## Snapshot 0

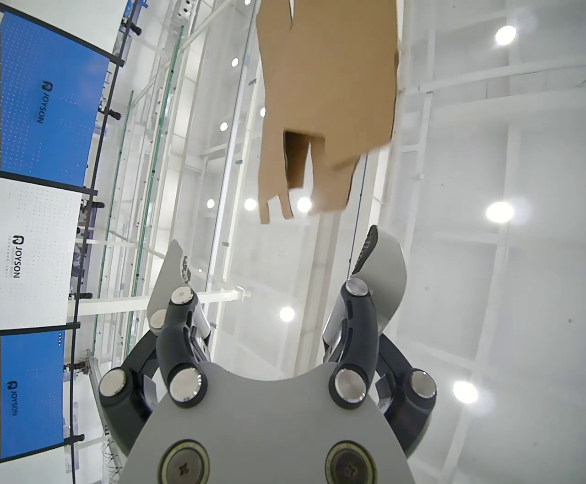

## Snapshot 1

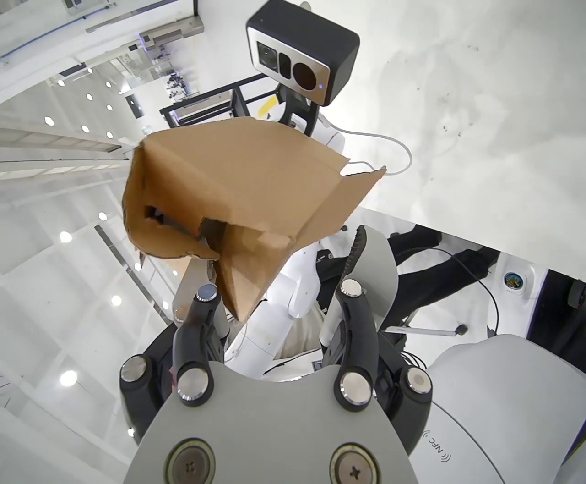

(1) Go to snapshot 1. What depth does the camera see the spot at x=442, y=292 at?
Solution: 0.88 meters
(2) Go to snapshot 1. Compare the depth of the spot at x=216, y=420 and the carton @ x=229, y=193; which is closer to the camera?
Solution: the spot at x=216, y=420
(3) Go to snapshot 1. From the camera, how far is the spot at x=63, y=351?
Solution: 3.11 meters
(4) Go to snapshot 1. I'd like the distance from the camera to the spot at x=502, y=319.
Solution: 0.58 meters
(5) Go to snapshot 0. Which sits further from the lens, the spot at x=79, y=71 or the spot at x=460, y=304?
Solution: the spot at x=460, y=304
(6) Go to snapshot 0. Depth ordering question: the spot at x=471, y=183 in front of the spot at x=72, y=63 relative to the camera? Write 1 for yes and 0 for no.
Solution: 0
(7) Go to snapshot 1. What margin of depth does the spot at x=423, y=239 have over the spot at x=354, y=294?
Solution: 0.96 meters
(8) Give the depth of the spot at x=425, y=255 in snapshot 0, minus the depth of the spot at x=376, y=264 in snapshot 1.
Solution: 3.33 meters
